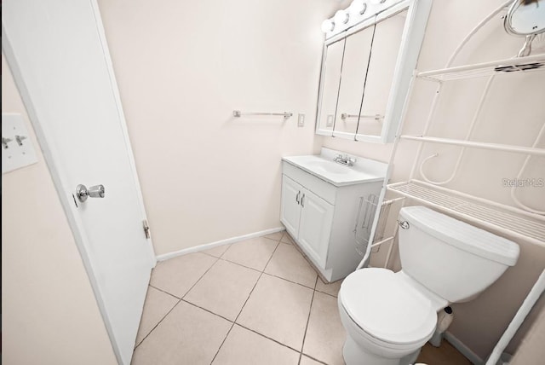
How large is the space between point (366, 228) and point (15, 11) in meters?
1.83

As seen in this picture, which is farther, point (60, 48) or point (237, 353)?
point (237, 353)

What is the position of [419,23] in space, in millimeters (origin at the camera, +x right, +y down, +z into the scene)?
(813, -879, 1068)

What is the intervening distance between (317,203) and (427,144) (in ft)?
2.43

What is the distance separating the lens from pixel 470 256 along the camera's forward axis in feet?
2.67

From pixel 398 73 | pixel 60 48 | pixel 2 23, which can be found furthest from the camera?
pixel 398 73

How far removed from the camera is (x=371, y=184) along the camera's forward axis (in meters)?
1.31

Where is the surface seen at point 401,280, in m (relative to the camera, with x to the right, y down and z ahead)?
(0.68, 0.51, 1.01)

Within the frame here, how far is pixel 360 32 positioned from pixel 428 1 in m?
0.43

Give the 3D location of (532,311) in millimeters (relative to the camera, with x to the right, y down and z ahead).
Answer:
(1162, 576, 862)

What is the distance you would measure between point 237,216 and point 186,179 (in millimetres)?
575

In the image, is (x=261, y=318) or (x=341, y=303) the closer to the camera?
(x=341, y=303)

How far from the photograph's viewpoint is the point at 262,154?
174cm

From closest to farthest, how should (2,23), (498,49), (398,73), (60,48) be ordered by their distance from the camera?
(2,23) < (60,48) < (498,49) < (398,73)

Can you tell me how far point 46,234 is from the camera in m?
0.53

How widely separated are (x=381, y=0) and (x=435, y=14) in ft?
1.09

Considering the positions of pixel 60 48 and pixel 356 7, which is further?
pixel 356 7

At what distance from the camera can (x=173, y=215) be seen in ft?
5.24

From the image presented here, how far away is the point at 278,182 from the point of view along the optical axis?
75.2 inches

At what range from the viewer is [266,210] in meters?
1.96

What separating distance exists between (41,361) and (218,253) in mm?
1295

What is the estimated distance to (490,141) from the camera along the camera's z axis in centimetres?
90

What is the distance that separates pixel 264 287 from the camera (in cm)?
143
